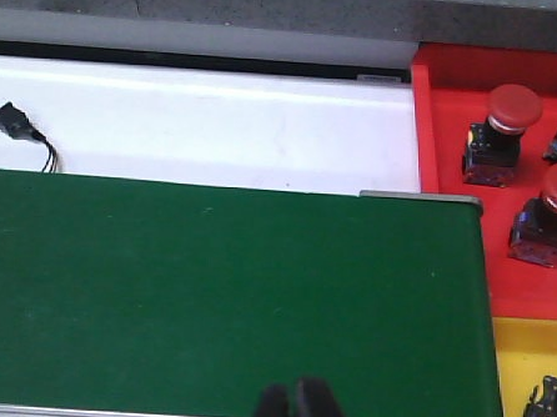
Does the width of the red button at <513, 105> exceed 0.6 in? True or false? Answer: True.
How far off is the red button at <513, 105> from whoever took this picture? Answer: 16.6 in.
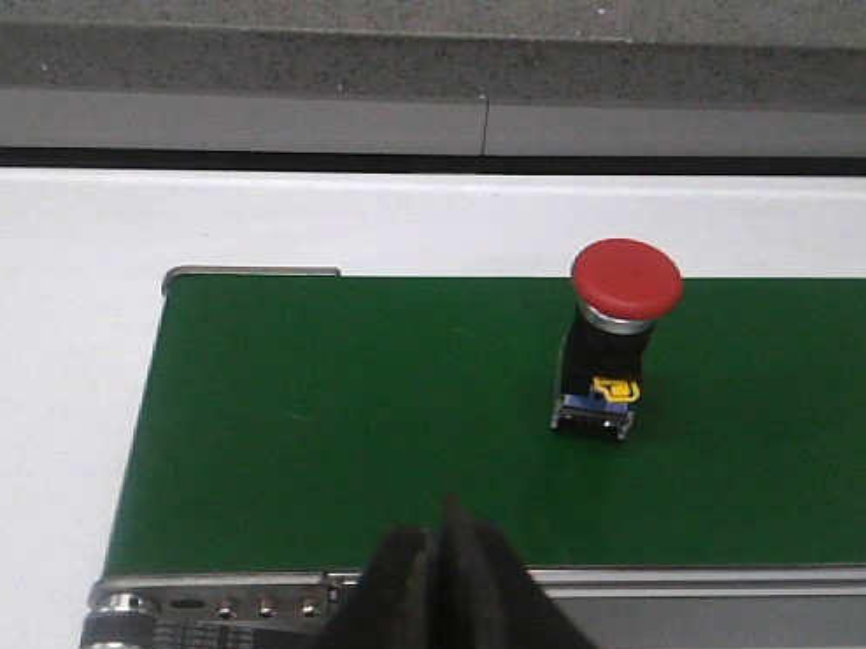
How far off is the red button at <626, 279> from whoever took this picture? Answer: 11.9 in.
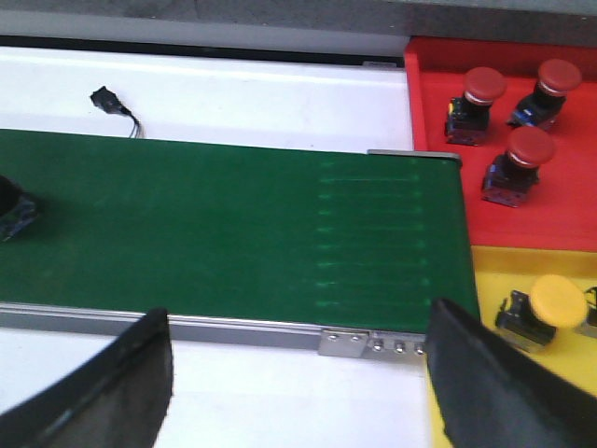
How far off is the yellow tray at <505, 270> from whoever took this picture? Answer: 15.8 in.
